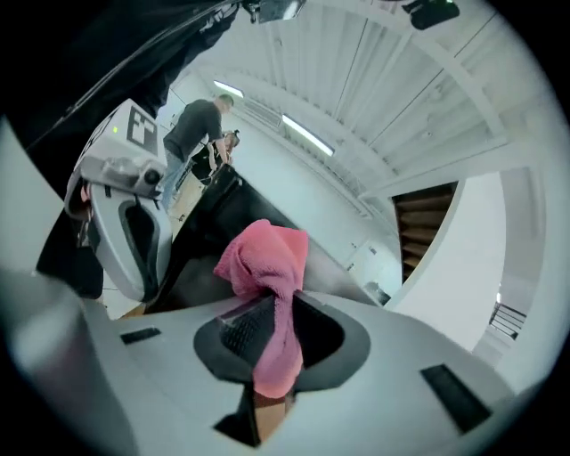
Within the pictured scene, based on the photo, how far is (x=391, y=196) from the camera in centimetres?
206.4

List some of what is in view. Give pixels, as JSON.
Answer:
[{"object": "pink cloth", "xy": [265, 254]}]

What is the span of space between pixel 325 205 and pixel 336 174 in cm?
89.7

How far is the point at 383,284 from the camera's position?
3390 mm

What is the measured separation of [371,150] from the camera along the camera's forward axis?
1.80 meters

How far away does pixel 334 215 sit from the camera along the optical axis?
11.573 feet

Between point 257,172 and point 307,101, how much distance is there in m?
2.26

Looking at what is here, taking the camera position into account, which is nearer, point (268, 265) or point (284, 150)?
point (268, 265)

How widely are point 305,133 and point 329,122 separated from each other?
0.48m

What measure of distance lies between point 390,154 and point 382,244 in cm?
274.1

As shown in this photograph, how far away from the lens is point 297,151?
322.1 centimetres

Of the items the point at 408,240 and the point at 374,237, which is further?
the point at 374,237

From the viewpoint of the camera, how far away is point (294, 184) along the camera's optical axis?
3.59 meters

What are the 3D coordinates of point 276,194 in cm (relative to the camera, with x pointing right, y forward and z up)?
(-18.7, 365.3, 86.4)

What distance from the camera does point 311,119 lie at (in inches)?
84.28

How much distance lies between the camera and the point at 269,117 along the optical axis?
2.86m

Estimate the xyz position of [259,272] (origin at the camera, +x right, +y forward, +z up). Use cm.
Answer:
(-1.8, 10.0, -3.6)

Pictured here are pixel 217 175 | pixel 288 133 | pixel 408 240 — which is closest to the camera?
pixel 217 175
